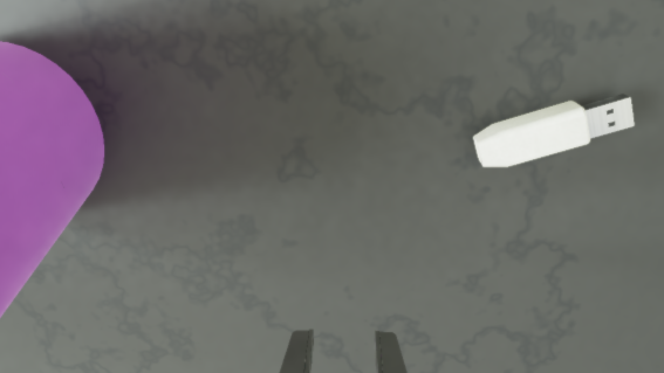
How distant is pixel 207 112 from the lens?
155 millimetres

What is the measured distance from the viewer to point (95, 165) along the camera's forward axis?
154 millimetres

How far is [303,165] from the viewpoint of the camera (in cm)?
15.9

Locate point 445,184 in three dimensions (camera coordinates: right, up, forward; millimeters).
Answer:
(34, 1, 159)

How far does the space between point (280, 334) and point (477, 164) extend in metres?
0.089

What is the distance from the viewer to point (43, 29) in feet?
0.485

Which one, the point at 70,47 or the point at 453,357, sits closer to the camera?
the point at 70,47

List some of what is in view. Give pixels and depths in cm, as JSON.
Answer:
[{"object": "plug", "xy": [552, 130], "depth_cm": 14.0}]

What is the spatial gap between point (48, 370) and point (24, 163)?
0.117 meters

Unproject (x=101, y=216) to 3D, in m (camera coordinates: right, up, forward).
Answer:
(-0.074, -0.010, 0.170)

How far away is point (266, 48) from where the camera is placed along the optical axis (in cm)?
14.6

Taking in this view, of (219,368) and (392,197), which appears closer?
(392,197)

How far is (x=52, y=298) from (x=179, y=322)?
0.045 m

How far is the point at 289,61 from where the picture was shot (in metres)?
0.147

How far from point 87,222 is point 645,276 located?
0.588ft

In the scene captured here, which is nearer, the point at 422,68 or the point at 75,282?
the point at 422,68

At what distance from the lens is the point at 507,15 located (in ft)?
0.458

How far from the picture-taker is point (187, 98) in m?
0.153
